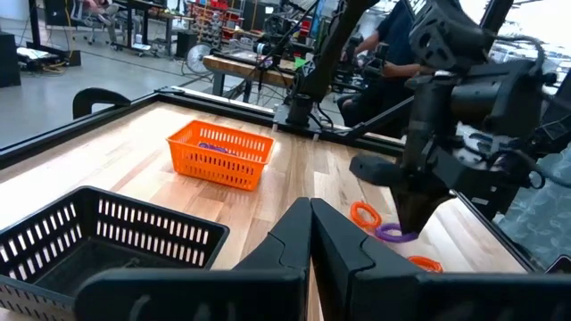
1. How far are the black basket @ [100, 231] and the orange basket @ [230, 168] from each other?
~0.185 m
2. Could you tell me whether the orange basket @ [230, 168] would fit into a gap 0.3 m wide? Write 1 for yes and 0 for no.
1
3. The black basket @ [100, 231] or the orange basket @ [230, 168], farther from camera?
The orange basket
